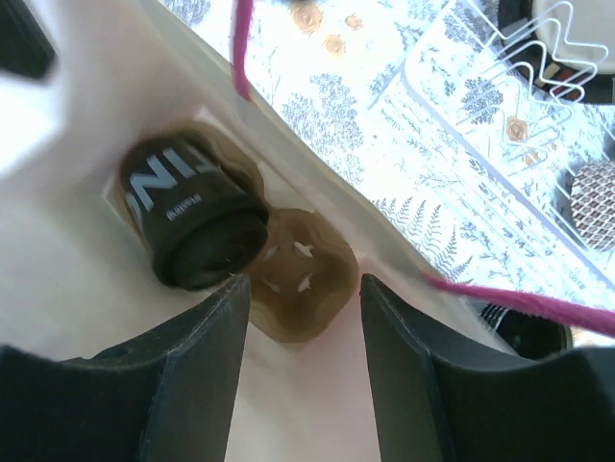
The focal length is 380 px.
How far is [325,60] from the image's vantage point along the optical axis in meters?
0.400

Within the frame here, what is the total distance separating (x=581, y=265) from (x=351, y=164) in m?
0.343

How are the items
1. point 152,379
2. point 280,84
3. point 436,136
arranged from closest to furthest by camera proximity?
point 152,379 → point 280,84 → point 436,136

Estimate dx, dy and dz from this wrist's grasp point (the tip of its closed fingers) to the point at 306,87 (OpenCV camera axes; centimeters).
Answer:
(-0.1, -17.3, 24.4)

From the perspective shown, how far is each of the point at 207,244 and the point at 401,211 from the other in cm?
24.8

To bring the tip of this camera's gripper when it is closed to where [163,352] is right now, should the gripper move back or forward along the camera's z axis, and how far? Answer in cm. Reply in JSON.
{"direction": "back", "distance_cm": 7.5}

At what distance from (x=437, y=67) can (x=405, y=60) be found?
43 mm

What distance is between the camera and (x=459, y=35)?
44.7cm

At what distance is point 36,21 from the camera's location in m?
0.113

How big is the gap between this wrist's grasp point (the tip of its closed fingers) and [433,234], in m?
0.315

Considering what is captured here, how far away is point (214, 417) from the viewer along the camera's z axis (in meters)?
0.096

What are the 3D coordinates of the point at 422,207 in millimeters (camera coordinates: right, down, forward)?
(129, -31, 426)

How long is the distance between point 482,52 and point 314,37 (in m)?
0.214

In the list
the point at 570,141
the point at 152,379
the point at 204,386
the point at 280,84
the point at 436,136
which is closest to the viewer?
the point at 152,379

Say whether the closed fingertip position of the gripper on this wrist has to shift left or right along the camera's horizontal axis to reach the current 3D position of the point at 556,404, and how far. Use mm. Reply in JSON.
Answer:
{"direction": "right", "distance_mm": 26}

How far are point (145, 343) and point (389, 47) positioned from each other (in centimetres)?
43.2

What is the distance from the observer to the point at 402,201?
1.374ft

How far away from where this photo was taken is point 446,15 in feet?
1.454

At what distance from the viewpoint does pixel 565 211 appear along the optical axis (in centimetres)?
48.0

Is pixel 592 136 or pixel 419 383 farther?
pixel 592 136

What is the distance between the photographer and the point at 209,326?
0.093 metres

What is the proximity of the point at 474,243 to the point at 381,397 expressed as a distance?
0.380m

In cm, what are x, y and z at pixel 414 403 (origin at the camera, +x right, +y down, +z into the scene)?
(2.1, 3.3, 7.4)

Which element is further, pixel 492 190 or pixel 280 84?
pixel 492 190

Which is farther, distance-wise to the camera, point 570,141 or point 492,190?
point 570,141

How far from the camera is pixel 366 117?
0.410m

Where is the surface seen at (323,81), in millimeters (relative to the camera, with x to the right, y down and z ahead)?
(16, -163, 398)
